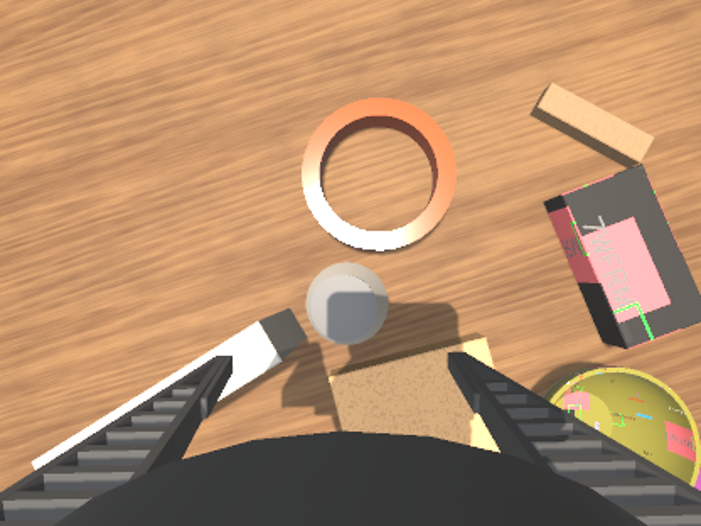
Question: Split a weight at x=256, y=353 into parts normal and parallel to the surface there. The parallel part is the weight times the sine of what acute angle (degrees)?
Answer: 0

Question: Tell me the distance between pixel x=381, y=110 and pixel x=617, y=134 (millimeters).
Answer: 153

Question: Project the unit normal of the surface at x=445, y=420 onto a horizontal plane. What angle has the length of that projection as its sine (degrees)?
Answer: 0

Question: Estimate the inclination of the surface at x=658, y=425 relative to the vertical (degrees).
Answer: 26

